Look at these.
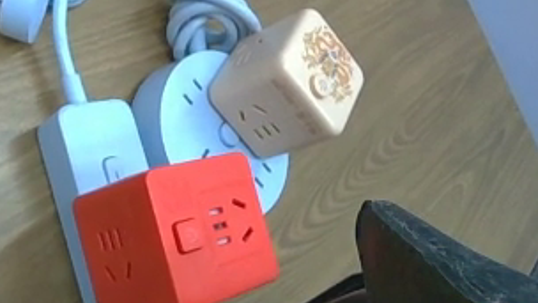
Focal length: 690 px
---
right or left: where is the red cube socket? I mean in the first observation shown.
Left
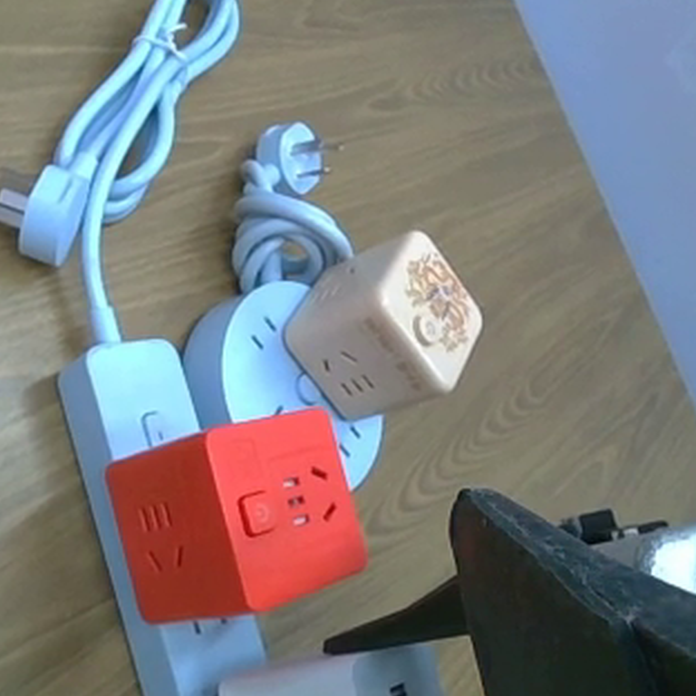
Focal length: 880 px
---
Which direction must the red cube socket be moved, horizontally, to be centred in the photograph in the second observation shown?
Right
